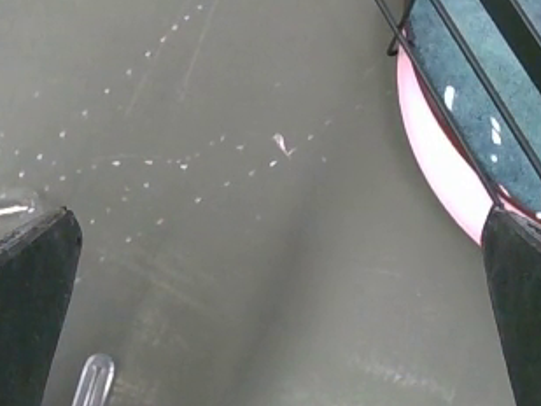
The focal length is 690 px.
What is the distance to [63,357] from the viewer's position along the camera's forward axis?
325 millimetres

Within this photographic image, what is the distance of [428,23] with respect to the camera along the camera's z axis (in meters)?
0.293

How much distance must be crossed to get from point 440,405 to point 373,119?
139 mm

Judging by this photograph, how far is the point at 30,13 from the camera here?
13.93 inches

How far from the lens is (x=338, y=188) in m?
0.339

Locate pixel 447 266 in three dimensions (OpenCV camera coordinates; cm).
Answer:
(8.5, 3.0, 33.2)

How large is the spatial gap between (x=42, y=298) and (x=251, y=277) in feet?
0.666

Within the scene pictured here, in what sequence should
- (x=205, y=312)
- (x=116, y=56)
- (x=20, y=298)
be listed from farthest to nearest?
(x=116, y=56), (x=205, y=312), (x=20, y=298)

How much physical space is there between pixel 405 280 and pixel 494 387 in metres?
0.063

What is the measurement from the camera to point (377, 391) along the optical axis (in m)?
0.323

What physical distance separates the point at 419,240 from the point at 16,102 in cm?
21.2

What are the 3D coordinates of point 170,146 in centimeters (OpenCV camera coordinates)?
(-4.9, -2.9, 34.2)

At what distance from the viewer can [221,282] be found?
331mm

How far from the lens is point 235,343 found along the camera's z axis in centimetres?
32.6

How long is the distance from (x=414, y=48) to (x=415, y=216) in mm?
84

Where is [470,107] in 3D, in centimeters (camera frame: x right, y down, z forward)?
(8.4, -4.0, 28.4)

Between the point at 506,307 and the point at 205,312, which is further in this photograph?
the point at 205,312

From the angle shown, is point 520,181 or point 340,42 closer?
point 520,181

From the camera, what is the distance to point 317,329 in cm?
32.7

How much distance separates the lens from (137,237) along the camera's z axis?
33.4cm

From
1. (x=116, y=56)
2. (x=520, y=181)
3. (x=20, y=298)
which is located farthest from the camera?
(x=116, y=56)

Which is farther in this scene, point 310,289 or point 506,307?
point 310,289

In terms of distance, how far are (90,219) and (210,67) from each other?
96mm
